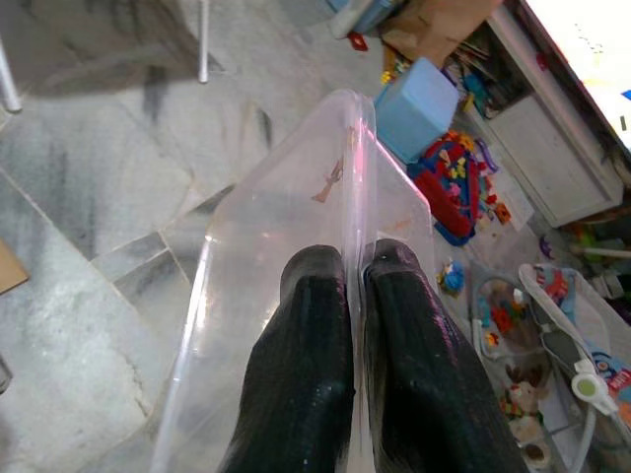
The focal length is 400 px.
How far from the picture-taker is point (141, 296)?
0.767 meters

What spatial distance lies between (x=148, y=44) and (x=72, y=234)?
494mm

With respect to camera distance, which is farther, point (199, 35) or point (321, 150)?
point (199, 35)

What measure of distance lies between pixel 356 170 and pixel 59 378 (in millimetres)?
750

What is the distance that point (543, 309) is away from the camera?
1.118 metres

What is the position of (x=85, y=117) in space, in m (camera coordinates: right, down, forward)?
(-0.470, -0.243, 0.814)

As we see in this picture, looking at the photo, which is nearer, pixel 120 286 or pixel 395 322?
pixel 395 322

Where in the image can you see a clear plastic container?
(295, 227)

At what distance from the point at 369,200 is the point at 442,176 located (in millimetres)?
1323

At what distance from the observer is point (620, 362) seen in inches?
46.84

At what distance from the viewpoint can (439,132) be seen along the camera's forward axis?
1.199 metres

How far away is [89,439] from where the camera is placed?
0.657 m

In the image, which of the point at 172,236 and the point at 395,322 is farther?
the point at 172,236

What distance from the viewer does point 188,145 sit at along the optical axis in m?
0.918

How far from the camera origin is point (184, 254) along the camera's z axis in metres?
0.836

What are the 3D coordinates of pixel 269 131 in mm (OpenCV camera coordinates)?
(-118, -278, 1063)

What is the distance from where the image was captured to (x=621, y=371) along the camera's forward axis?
1.175 m

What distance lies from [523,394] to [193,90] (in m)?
1.267
